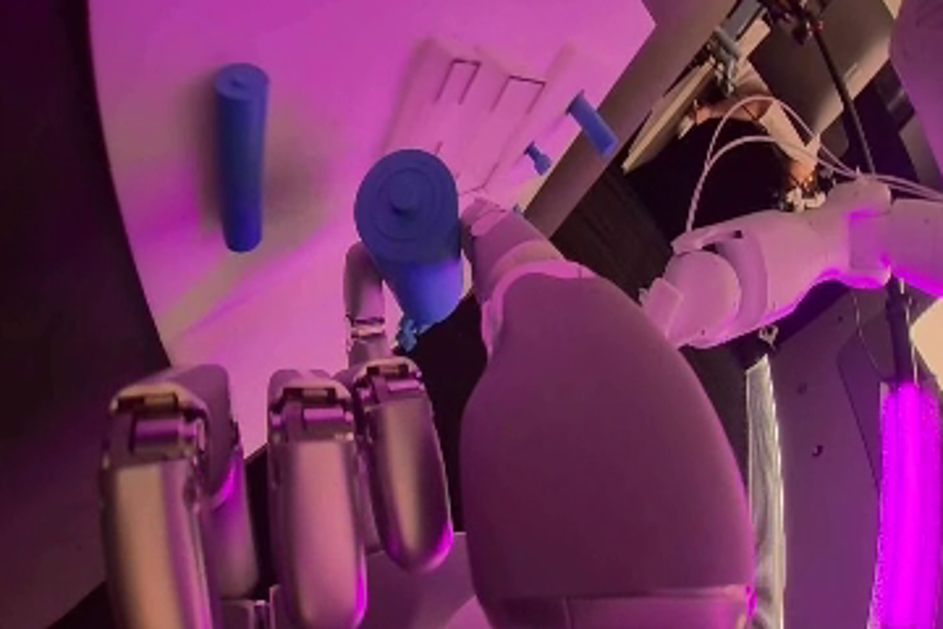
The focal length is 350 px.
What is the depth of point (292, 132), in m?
0.104
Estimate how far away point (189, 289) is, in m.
0.114
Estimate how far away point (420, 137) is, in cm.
13.9
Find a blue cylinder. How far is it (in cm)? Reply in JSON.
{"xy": [242, 153], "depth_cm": 7.8}
